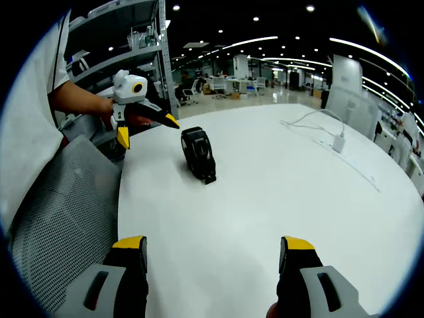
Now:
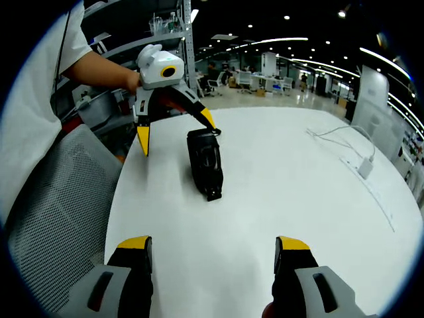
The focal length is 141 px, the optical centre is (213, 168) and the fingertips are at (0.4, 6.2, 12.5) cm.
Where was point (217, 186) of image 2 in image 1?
[211, 170]
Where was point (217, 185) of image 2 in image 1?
[211, 170]
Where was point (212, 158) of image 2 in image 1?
[205, 147]
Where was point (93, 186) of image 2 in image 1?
[96, 192]
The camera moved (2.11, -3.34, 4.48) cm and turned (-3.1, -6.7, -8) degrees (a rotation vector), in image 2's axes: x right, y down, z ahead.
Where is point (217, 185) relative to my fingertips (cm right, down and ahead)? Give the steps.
Match in image 1: (211, 170)
Lens distortion: small
Without the rotation = (211, 170) rotated by (3.1, 6.7, 8) degrees = (228, 163)
Shift in y = 163 − 185 = -22 px
Pixels from centre = 163 − 168 = -5 px
Depth = (focal length × move down − pixels from centre × move ahead) ÷ shift = (141 × (-3.34) − (-5) × 4.48) ÷ (-22) = (-470.94 − (-22.4)) ÷ (-22) = -448.54 ÷ (-22) = 20.4 cm
Right of the camera = (x − centre x) × depth ÷ focal length = (217 − 213) × 20.4 ÷ 141 = 0.6 cm
Down from the camera = (y − centre y) × depth ÷ focal length = (185 − 168) × 20.4 ÷ 141 = 2.5 cm
Offset = (right, down, depth) − fingertips = (0.6, 2.5, 20.4) − (0.4, 6.2, 12.5) = (0.2, -3.7, 7.9) cm
Is that point where the fingertips would close? no
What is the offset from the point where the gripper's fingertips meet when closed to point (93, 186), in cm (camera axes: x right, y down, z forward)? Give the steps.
Match in image 1: (96, 192)
Lens distortion: too large to triangulate
Depth by eye ≈ 20.5 cm
Right of the camera ≈ -24.2 cm
Down from the camera ≈ 3.7 cm
Offset = (right, down, depth) − fingertips = (-24.2, 3.7, 20.5) − (0.4, 6.2, 12.5) = (-24.6, -2.5, 8.0) cm
Is that point where the fingertips would close? no
